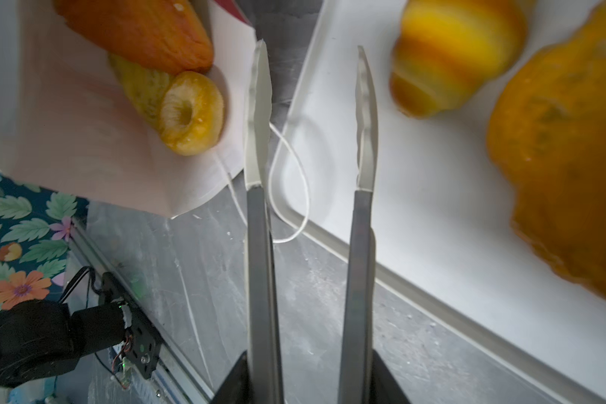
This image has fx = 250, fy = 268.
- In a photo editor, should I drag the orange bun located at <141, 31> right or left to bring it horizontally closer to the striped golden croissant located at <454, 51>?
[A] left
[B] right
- [B] right
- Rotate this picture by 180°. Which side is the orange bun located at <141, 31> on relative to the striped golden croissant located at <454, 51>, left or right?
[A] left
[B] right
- [B] right
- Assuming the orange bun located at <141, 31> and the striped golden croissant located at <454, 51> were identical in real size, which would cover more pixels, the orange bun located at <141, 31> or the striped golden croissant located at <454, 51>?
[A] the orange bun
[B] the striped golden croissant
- [B] the striped golden croissant
